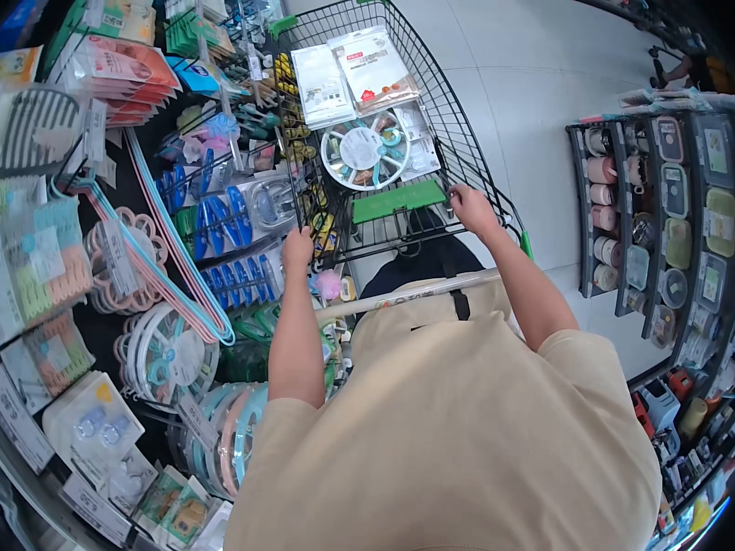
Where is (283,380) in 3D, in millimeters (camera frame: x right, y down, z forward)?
(-123, 155, 383)

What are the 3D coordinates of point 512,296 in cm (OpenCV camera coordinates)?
(23.4, 3.2, 41.2)

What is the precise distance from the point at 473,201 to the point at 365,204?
0.381 metres

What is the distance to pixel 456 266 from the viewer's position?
0.602 m

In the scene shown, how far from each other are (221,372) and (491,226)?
3.246ft

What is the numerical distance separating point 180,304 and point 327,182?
701mm

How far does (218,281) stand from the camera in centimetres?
75.8

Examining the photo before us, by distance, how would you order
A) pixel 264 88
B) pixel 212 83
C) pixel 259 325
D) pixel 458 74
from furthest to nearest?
pixel 458 74
pixel 264 88
pixel 259 325
pixel 212 83

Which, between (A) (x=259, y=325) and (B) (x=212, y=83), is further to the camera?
(A) (x=259, y=325)

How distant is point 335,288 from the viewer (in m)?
1.201

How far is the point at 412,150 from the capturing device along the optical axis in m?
0.857

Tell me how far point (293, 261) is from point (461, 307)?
332 mm

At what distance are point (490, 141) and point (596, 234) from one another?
0.834m

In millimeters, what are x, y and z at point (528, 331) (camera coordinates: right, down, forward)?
(236, 80, 357)

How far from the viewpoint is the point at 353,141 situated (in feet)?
2.785

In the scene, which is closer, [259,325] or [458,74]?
[259,325]

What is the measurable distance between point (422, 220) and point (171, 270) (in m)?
1.102

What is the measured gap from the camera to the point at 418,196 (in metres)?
0.773

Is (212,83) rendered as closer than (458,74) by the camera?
Yes

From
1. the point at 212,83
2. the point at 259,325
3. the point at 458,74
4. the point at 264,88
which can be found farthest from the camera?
the point at 458,74

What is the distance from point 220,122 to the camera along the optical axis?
0.698 metres

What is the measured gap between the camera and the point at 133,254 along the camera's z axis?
437 millimetres

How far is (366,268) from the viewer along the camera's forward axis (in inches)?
59.85
